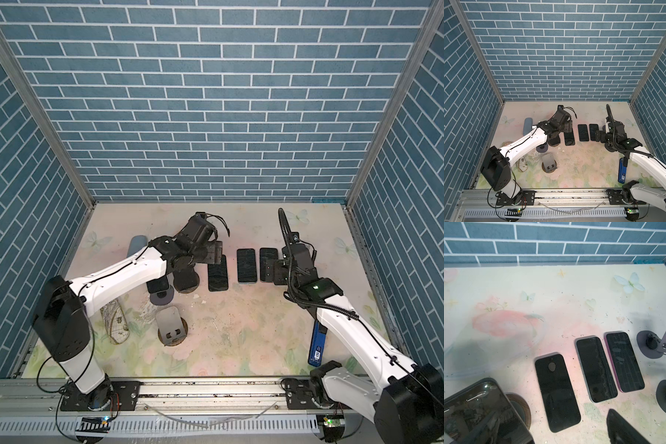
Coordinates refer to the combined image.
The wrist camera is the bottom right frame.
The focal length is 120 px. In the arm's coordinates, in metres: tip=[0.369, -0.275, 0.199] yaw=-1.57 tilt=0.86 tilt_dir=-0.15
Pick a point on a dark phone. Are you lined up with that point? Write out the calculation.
Dark phone: at (471, 412)
Where the gripper would land if it went straight down: (535, 403)
Gap right in the picture ≈ -0.082 m
Gap up in the picture ≈ -0.003 m
Picture right, in the arm's axes = (cos(yaw), sin(yaw)) = (cos(-1.57), sin(-1.57)) = (0.001, -1.000)
Picture up, in the arm's axes = (-sin(yaw), cos(yaw)) = (1.000, 0.001)
Move = gap right × picture right + gap up × picture up = -0.082 × (0.001, -1.000) + (-0.003) × (1.000, 0.001) = (-0.003, 0.082) m
New position = tip + move = (0.369, -0.275) + (-0.003, 0.082) = (0.366, -0.193) m
Distance to move = √((-0.003)² + 0.082²) = 0.082 m
Lined up (within 0.02 m)? 0.082 ≥ 0.02, so no
